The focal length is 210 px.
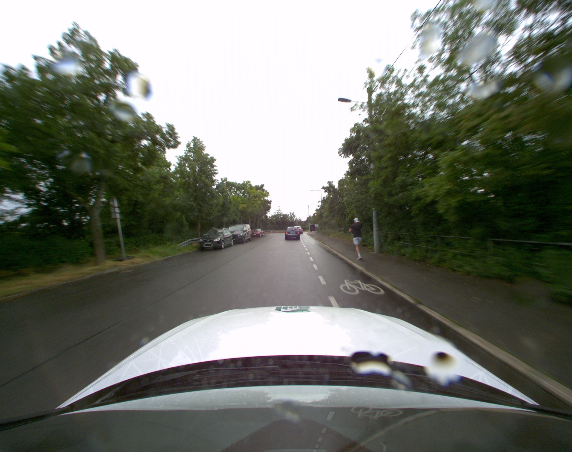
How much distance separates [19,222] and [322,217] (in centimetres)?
3007

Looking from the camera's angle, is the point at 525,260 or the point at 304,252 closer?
the point at 525,260

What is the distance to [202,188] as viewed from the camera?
16.8 metres

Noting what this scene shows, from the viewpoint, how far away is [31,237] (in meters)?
10.3

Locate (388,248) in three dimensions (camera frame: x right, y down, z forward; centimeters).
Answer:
(492, 116, 1072)

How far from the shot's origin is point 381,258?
925 cm

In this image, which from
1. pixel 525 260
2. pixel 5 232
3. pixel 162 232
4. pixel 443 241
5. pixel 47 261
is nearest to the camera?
pixel 525 260

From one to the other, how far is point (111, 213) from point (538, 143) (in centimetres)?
1638

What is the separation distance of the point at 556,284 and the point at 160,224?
2295 centimetres

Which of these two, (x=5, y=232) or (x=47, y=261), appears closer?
(x=47, y=261)

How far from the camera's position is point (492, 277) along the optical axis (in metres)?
5.28

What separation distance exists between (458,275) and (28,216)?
20.4 meters

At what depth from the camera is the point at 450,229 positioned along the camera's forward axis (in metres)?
6.74

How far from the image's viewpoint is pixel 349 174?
45.1ft

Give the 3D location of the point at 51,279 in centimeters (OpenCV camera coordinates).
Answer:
(-715, 161, 641)

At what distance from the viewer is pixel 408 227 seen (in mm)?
8957

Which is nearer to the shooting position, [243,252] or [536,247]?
[536,247]

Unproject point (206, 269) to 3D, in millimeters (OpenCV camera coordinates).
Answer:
(-3092, 1650, 7951)

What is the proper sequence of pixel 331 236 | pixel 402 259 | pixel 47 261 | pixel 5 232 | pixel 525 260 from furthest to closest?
pixel 331 236 > pixel 5 232 > pixel 47 261 > pixel 402 259 > pixel 525 260

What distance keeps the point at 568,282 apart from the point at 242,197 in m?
29.5

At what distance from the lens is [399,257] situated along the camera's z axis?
946 cm

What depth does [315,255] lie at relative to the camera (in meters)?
11.5

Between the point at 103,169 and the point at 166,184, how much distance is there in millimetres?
9044
